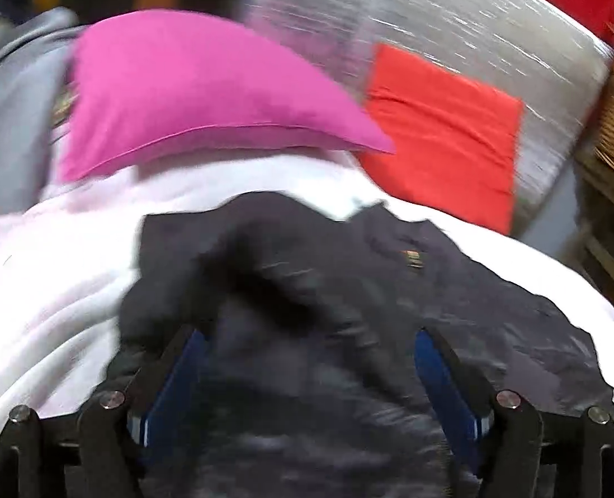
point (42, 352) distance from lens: 7.1 inches
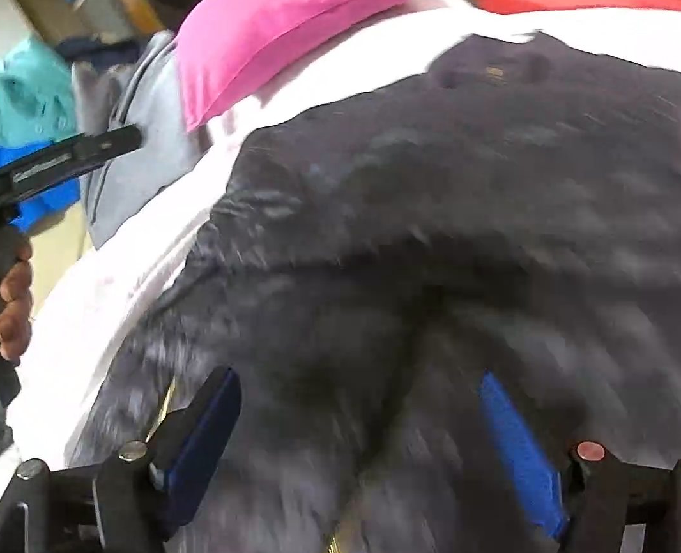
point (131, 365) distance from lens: 11.5 inches
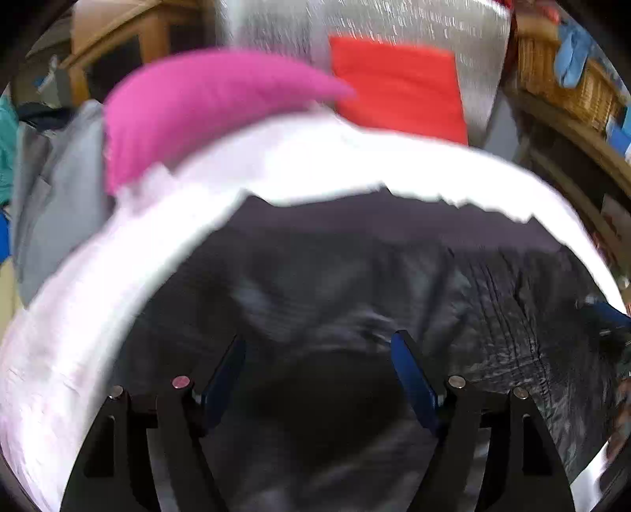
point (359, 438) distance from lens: 3.6 inches
